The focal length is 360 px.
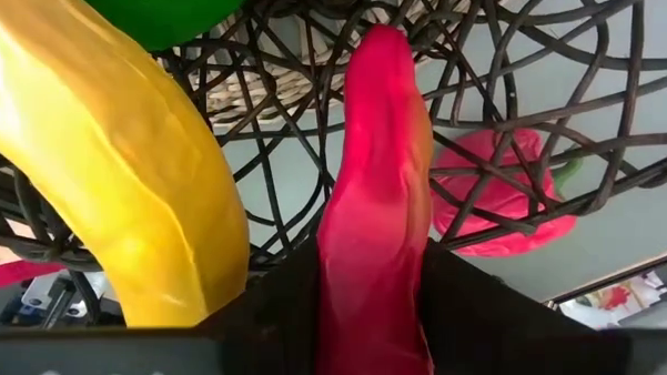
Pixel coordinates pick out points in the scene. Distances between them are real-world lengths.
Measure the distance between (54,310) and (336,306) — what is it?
344mm

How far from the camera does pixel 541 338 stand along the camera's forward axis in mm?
50

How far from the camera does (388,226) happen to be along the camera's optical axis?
8.7 cm

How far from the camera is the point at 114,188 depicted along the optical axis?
0.235 ft

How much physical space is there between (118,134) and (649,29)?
9.54 inches

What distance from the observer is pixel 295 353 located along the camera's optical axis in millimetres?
67

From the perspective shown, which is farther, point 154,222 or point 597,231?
point 597,231

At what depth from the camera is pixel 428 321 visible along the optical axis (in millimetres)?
88

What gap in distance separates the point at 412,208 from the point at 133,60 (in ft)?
0.228

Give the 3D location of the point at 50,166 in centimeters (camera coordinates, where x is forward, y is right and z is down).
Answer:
(6.9, -5.5, -0.4)

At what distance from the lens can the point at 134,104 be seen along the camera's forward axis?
0.238ft

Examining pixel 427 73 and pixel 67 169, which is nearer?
pixel 67 169

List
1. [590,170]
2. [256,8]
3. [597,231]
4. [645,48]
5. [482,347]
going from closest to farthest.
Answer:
[482,347] → [256,8] → [645,48] → [590,170] → [597,231]

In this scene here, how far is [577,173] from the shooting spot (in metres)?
0.255

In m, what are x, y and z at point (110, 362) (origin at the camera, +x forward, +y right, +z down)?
(0.035, -0.022, 0.017)

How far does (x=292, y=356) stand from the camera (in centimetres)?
6.4

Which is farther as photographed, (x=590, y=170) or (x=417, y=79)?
(x=590, y=170)

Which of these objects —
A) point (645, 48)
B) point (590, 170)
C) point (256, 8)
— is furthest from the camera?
point (590, 170)

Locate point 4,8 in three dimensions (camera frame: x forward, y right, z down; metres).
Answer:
(0.061, -0.056, -0.030)

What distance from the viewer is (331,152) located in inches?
9.01

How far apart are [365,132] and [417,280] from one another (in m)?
0.040

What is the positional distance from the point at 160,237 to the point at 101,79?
0.033 m
